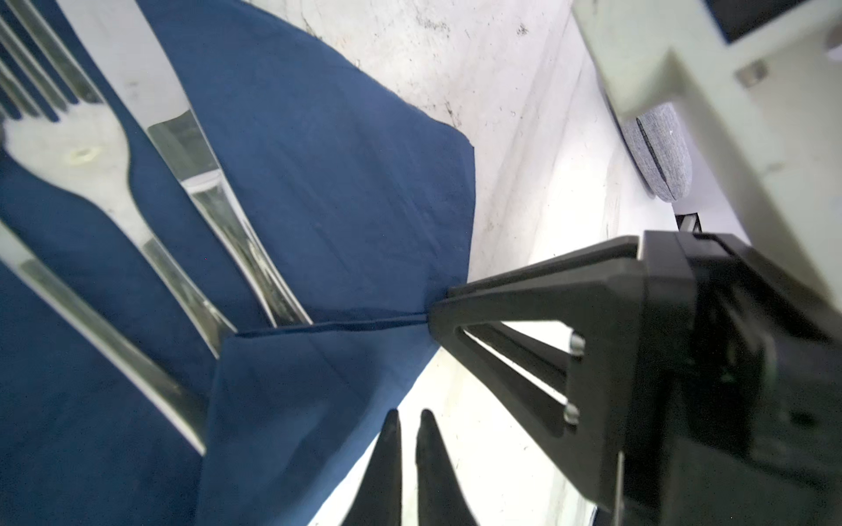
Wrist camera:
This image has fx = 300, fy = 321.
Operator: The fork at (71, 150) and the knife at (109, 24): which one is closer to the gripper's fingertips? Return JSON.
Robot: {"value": "fork"}
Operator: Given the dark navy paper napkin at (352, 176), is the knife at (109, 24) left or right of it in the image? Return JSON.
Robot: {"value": "left"}
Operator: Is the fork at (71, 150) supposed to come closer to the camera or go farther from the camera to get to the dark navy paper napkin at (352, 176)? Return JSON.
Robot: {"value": "farther"}
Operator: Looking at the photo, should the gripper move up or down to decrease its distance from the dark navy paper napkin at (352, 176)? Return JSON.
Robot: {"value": "up"}
